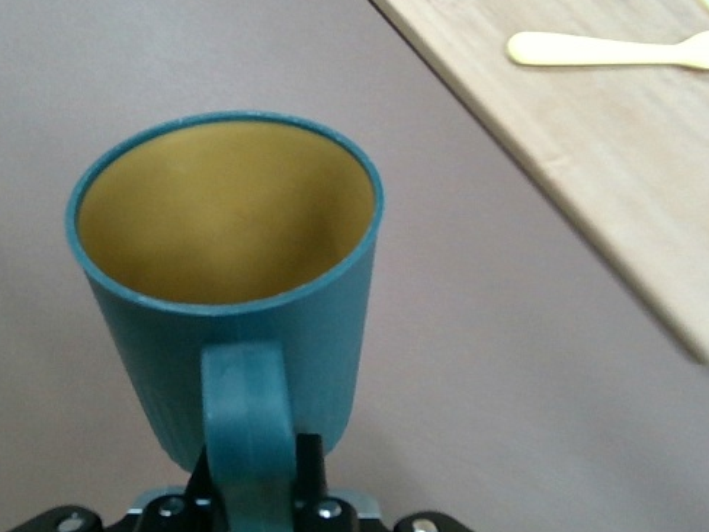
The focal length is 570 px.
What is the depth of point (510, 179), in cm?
35.5
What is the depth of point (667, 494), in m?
0.310
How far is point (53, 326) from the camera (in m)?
0.353
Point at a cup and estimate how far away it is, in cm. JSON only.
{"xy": [223, 228], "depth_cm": 18.7}
